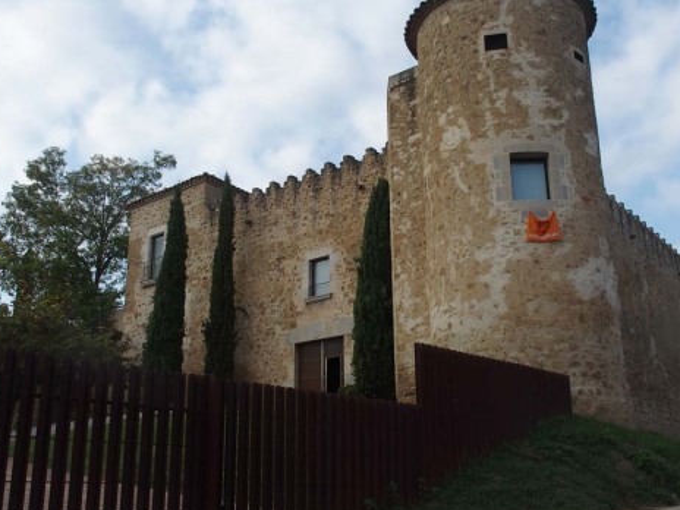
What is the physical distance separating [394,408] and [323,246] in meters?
11.0

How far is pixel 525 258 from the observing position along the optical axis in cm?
1439

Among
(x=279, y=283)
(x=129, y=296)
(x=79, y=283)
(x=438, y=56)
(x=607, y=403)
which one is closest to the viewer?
(x=607, y=403)

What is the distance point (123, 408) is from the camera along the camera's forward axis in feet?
24.6

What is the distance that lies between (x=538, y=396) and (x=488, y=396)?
5.63 feet

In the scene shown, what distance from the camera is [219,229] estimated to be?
72.4ft

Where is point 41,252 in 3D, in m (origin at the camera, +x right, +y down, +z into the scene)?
(-11.80, -0.10, 30.83)

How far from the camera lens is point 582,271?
14300 millimetres

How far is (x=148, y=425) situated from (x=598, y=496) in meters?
5.94

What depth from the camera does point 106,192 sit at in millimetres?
32484

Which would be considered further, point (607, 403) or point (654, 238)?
point (654, 238)

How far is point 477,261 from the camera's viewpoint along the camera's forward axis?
48.4 ft

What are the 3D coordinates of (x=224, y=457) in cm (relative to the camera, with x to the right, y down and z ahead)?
(-121, 214, 819)

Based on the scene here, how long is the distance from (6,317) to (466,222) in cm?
1161

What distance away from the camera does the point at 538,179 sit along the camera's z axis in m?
15.1

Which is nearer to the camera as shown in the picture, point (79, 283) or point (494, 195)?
point (494, 195)

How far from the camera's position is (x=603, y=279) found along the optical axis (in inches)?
570

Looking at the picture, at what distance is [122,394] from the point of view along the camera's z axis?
24.5ft

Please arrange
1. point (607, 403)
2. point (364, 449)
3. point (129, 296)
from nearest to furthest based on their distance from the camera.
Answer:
point (364, 449) < point (607, 403) < point (129, 296)

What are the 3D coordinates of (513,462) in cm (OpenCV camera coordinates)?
(246, 293, 1077)

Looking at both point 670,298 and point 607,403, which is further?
point 670,298

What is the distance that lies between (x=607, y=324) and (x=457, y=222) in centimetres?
348

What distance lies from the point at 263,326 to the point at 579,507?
43.3 ft
